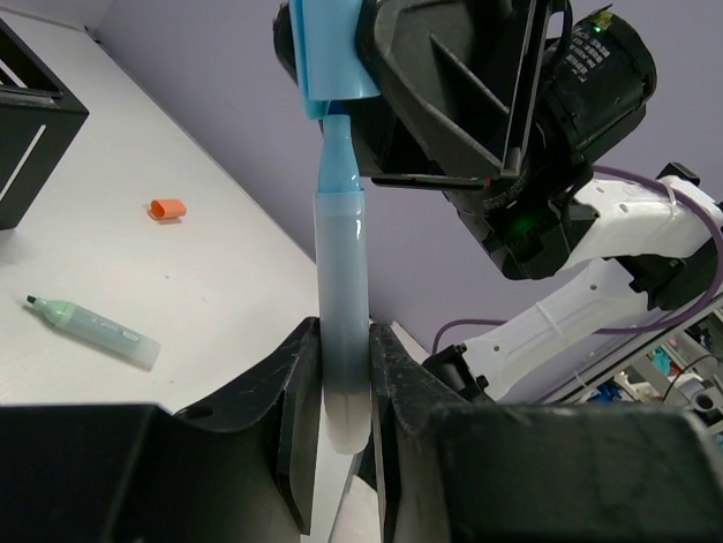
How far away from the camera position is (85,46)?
0.686 metres

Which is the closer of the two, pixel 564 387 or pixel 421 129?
pixel 421 129

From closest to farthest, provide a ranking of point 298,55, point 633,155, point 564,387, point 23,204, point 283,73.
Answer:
point 298,55 < point 23,204 < point 633,155 < point 283,73 < point 564,387

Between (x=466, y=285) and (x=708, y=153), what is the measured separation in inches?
15.99

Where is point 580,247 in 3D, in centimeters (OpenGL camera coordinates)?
(16.2, 1.8, -33.2)

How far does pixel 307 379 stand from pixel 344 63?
7.1 centimetres

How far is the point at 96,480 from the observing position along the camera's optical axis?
0.031 meters

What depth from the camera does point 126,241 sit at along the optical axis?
461mm

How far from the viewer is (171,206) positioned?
53.1 centimetres

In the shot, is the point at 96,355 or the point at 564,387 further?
the point at 564,387

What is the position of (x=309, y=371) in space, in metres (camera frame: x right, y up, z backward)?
(-0.011, -0.022, -0.097)

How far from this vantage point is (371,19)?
10.0 centimetres

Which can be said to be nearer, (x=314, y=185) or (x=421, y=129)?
(x=421, y=129)

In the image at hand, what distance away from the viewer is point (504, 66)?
166 millimetres

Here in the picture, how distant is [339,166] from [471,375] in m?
0.421

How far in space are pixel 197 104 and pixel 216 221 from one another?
28.8cm

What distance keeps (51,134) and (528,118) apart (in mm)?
318

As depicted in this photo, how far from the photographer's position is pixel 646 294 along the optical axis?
0.447 metres

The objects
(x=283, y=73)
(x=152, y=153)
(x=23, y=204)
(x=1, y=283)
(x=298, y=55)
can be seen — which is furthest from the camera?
(x=283, y=73)

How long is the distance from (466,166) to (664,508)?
0.130 metres

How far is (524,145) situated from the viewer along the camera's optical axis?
177 mm

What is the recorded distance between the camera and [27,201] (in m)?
0.355

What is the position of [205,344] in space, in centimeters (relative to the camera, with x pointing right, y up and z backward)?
(-15.5, -7.2, -44.7)
